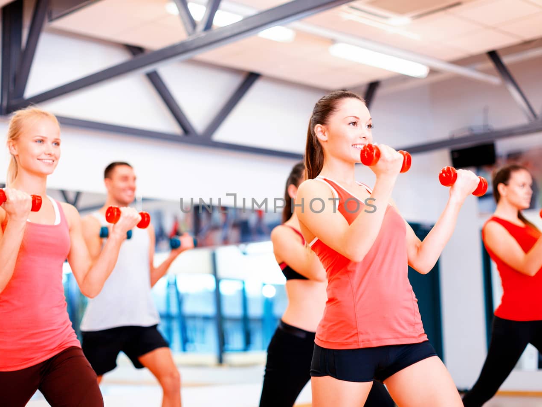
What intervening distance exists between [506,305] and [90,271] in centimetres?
231

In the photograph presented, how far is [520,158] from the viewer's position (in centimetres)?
771

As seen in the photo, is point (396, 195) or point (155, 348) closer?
point (155, 348)

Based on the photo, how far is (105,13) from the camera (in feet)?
17.2

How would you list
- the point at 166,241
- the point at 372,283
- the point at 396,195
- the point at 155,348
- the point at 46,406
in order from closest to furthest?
the point at 372,283
the point at 155,348
the point at 46,406
the point at 166,241
the point at 396,195

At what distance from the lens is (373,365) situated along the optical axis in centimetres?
200

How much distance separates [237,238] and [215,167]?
29.7 inches

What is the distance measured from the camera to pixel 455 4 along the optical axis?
16.5 feet

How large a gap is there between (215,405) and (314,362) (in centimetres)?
434

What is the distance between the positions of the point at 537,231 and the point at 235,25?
2.15 metres

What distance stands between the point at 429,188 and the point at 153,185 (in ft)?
12.3

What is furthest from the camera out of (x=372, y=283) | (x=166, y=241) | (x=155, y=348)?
(x=166, y=241)

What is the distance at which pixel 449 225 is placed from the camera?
6.94 ft

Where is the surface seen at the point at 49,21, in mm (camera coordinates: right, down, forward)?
(-1742, -1431, 5441)

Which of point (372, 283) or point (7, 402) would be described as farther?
point (7, 402)

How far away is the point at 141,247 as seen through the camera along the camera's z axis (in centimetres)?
416

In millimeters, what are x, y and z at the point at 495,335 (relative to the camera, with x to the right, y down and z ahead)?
(1242, 729, 3812)

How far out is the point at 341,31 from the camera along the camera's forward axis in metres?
5.62

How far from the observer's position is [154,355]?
3808 millimetres

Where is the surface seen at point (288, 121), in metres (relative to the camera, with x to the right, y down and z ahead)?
(0.19, -0.90, 7.57)

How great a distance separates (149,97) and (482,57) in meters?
3.92

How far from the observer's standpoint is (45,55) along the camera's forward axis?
5821 millimetres

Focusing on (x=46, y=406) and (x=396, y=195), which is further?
(x=396, y=195)
